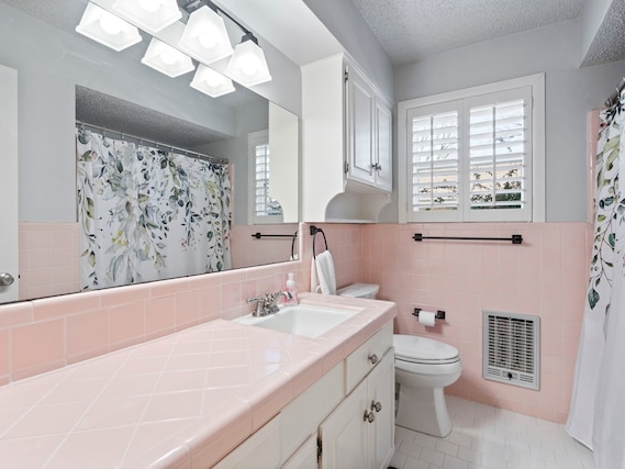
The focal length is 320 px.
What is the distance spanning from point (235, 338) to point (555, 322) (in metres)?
2.07

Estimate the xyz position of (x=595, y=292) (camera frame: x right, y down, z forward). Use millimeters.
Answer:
(1532, 316, 1801)

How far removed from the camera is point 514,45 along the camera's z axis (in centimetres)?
217

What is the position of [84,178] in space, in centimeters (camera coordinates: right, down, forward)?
(-63, -16, 87)

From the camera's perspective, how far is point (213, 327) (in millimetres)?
1106

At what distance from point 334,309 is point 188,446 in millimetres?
1007

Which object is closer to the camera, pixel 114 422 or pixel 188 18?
pixel 114 422

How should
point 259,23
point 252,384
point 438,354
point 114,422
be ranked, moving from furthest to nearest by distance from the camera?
point 438,354 → point 259,23 → point 252,384 → point 114,422

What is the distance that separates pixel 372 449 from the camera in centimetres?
131

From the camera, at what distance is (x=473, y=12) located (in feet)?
6.31

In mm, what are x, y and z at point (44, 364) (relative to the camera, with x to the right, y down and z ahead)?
(-637, 308, 739)

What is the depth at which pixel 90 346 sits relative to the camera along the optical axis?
2.72 ft

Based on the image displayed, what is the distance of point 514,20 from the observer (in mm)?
2012

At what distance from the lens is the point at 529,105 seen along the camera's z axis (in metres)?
2.11

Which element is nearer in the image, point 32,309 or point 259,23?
point 32,309

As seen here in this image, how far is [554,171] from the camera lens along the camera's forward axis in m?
2.06

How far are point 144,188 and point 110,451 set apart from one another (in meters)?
0.80

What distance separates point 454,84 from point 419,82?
249 mm

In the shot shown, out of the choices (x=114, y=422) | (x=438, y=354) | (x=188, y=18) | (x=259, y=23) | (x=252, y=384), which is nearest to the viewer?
(x=114, y=422)

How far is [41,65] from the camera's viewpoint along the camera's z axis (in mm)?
771

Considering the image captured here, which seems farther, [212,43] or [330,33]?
[330,33]

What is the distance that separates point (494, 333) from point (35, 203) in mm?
2516

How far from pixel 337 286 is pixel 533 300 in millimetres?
1254
